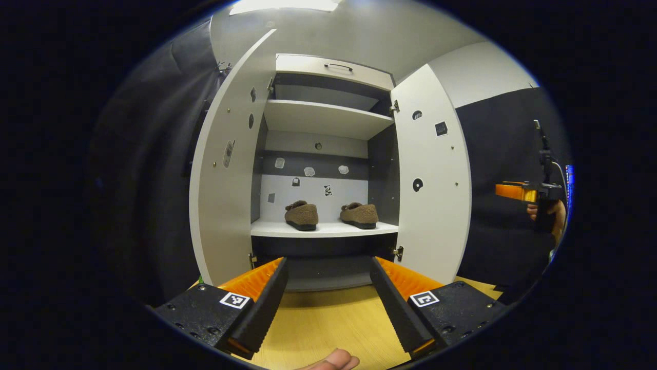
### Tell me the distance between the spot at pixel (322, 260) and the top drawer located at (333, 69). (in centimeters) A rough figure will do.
86

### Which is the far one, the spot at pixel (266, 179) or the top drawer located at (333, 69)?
spot at pixel (266, 179)

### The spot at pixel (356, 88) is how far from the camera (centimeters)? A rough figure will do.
54

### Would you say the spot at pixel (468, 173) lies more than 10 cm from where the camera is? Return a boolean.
true

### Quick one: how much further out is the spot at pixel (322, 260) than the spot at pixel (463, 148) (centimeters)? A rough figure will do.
36

